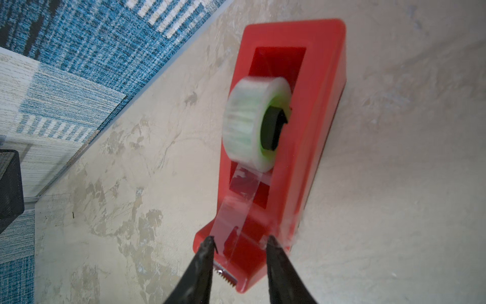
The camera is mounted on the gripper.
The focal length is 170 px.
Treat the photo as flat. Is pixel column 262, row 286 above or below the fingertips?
below
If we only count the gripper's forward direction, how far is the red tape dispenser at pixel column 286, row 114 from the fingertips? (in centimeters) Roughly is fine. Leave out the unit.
3
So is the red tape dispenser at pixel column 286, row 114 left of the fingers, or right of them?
right
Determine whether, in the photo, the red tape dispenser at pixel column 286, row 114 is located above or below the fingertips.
above
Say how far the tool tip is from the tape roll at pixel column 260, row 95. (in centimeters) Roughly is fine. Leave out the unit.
8
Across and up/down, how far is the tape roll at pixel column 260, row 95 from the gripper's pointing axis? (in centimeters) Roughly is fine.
1 right / 7 up
